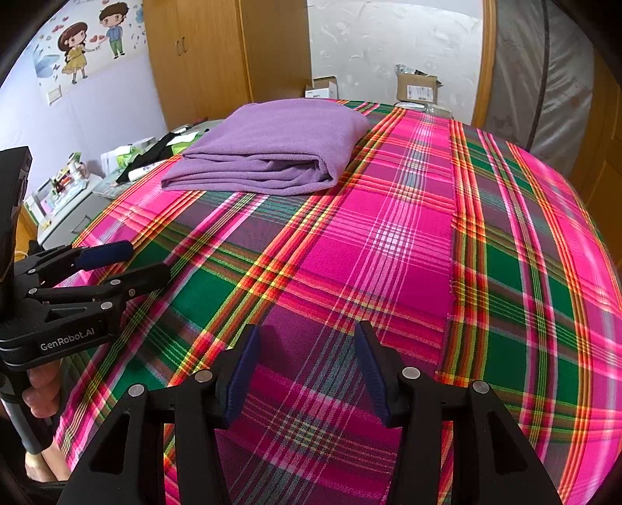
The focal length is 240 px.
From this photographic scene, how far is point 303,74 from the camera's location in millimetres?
1054

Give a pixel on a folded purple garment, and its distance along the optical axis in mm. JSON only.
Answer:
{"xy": [276, 148], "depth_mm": 197}

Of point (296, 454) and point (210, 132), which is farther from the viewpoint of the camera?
point (210, 132)

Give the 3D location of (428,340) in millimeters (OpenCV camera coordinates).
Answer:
(67, 41, 119)

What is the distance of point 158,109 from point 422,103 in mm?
1585

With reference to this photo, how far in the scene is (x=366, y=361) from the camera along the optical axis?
0.312ft

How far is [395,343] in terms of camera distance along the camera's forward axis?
121mm

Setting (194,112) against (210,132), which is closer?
(210,132)

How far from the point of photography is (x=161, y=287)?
0.498 ft

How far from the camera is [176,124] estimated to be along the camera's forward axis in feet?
3.80

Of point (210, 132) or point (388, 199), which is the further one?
point (210, 132)

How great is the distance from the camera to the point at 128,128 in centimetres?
98.2

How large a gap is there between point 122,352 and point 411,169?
0.32 m

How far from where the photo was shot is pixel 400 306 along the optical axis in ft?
0.44

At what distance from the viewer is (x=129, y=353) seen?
0.397ft

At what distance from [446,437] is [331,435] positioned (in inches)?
2.36

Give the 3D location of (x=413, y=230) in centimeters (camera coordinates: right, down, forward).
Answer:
(8.1, -2.8, 17.5)

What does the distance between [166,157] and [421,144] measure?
731 mm
